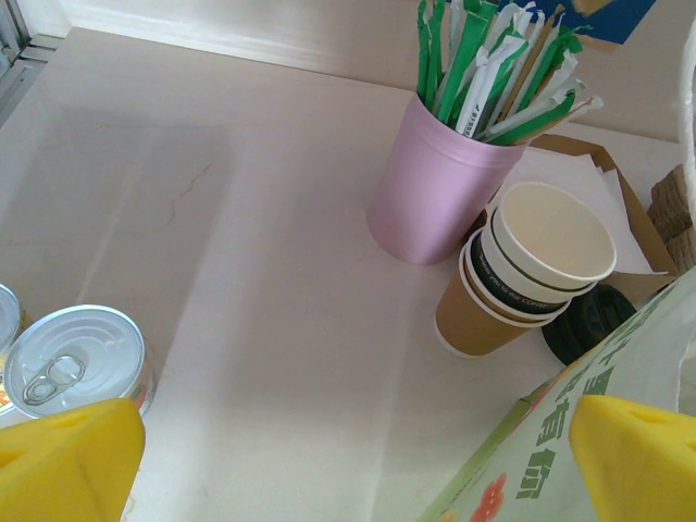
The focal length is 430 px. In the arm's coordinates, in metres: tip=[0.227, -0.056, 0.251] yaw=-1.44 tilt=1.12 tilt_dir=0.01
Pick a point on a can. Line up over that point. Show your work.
Can: at (78, 358)
Spot straight below the gripper: below the image
Gap right in the image ~ -0.130 m
Gap up in the image ~ 0.083 m
Image right, in the arm's axes = (cos(yaw), sin(yaw)) = (cos(-1.44), sin(-1.44)) = (0.130, -0.991)
Image up, in the arm's axes = (-sin(yaw), cos(yaw)) = (0.991, 0.130)
Move = gap right * image right + gap up * image up = -0.130 * (0.130, -0.991) + 0.083 * (0.991, 0.130) = (0.065, 0.140) m
Target = tip + move = (0.227, -0.056) + (0.065, 0.140) = (0.292, 0.084) m
Distance to move = sqrt(0.065**2 + 0.140**2) = 0.154 m
Lined up already (within 0.02 m)? 0.154 >= 0.02, so no
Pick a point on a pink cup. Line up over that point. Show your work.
Pink cup: at (440, 178)
Spot straight below the gripper: below the image
Gap right in the image ~ 0.106 m
Gap up in the image ~ 0.243 m
Image right, in the arm's axes = (cos(yaw), sin(yaw)) = (cos(-1.44), sin(-1.44)) = (0.130, -0.991)
Image up, in the arm's axes = (-sin(yaw), cos(yaw)) = (0.991, 0.130)
Move = gap right * image right + gap up * image up = 0.106 * (0.130, -0.991) + 0.243 * (0.991, 0.130) = (0.255, -0.073) m
Target = tip + move = (0.227, -0.056) + (0.255, -0.073) = (0.482, -0.129) m
Distance to move = sqrt(0.255**2 + (-0.073)**2) = 0.265 m
Lined up already (within 0.02 m)? 0.265 >= 0.02, so no
